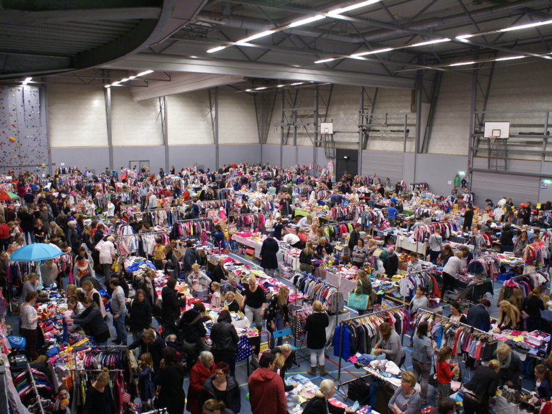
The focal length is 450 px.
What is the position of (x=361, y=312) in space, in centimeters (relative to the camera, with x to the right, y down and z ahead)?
(184, 229, 964)

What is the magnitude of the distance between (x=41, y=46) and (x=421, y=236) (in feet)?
36.5

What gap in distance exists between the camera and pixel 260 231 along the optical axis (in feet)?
52.6

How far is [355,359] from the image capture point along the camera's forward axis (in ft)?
23.9

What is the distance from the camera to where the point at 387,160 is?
27.0 metres

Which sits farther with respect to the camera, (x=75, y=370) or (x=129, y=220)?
(x=129, y=220)

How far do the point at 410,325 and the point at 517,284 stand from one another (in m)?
2.89

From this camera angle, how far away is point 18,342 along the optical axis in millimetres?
6992

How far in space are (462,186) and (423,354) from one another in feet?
58.8

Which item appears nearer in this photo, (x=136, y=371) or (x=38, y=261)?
(x=136, y=371)

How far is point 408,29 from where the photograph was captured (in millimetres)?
12039

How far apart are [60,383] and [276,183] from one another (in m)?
19.5

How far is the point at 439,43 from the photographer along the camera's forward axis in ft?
69.1

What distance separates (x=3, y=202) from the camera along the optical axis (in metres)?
17.8

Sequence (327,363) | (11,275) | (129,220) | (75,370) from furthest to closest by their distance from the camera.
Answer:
(129,220) → (11,275) → (327,363) → (75,370)

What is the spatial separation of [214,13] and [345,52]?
8673 millimetres

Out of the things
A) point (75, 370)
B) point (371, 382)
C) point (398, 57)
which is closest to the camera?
point (75, 370)

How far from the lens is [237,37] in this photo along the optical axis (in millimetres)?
15529

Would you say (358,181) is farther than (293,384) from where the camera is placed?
Yes

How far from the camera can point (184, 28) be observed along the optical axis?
1317 cm

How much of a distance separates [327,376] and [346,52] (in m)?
15.4

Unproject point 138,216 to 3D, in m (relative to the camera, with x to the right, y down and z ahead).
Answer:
(-4.88, 0.32, 15.85)

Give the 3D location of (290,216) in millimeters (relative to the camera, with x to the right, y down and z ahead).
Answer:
(589, 393, 18111)
